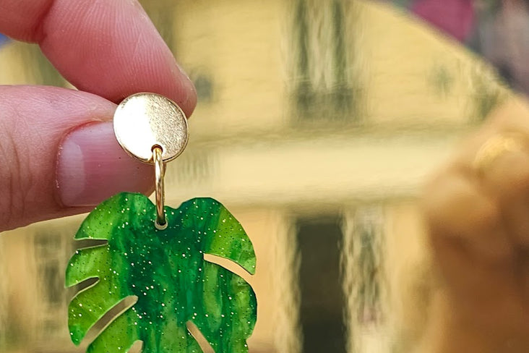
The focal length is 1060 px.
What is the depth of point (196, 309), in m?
0.14
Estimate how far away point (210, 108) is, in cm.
20.5
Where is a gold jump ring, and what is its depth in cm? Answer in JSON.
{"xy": [160, 185], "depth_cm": 13.7}
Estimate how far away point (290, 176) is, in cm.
19.6
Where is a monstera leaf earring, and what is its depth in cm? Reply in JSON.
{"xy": [160, 279], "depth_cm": 13.8}
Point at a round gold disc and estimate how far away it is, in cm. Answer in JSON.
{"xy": [150, 126], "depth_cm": 13.8}
